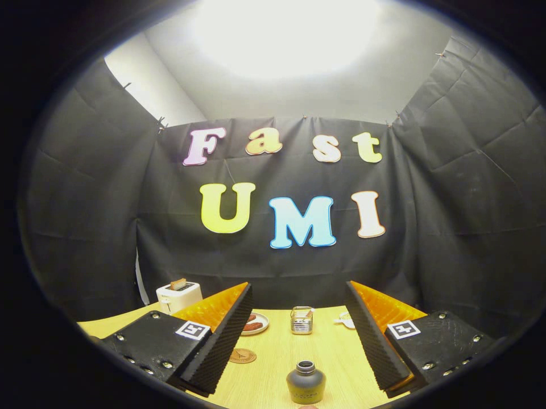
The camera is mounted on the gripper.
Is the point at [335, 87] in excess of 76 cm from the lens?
yes

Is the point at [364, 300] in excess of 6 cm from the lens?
yes

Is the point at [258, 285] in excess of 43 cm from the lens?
yes

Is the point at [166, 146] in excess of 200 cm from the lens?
no

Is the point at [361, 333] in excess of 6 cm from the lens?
yes

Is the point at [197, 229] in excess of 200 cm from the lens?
no

